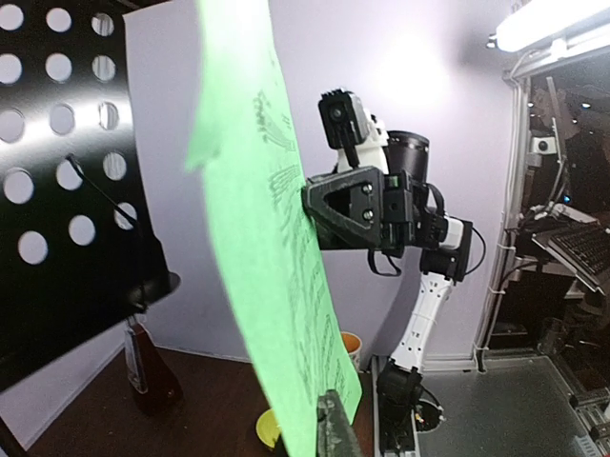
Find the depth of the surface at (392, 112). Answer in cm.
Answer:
about 62.7 centimeters
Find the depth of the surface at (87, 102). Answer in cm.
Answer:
about 19.2 centimeters
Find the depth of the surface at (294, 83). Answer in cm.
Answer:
about 63.5 centimeters
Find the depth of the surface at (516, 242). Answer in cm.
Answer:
about 64.1 centimeters
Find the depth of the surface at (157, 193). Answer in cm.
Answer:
about 75.9 centimeters
